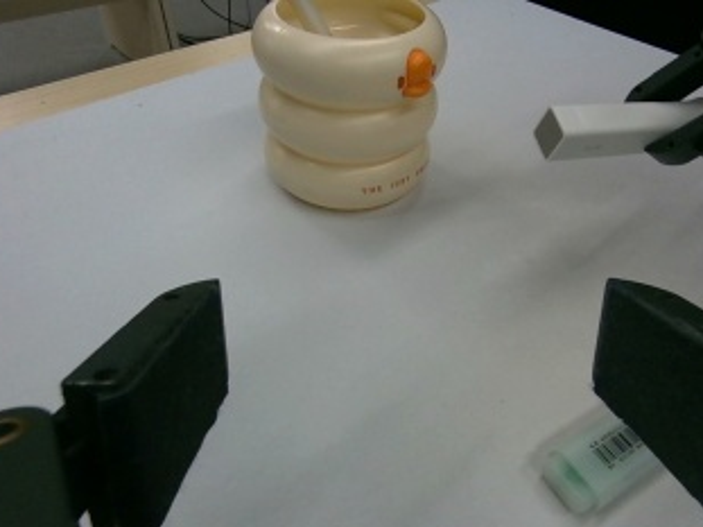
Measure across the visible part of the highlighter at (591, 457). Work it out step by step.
Physical size ≈ 3.4 cm
Opposite edges: (566, 426), (620, 495)
Size in the image = √((620 - 566)² + (495 - 426)²) = 88 px
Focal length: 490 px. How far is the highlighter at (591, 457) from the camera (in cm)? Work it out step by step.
Distance = focal length · physical size / size in the image = 490 · 3.4 / 88 = 18.9 cm
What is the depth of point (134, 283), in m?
0.247
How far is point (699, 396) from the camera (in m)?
0.074
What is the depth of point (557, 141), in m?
0.220
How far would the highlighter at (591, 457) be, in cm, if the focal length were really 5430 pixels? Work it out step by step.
Distance = focal length · physical size / size in the image = 5430 · 3.4 / 88 = 209.8 cm
